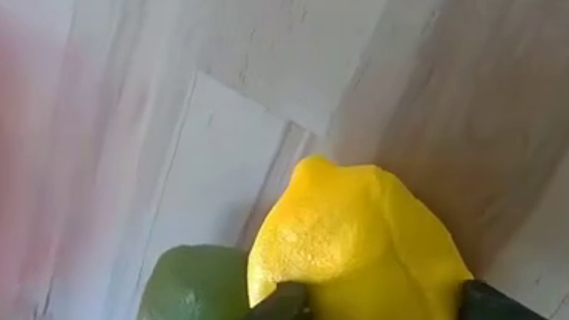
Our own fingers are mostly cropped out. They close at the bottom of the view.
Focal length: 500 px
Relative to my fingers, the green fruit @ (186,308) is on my left.
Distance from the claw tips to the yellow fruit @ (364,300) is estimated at 1.7 cm.
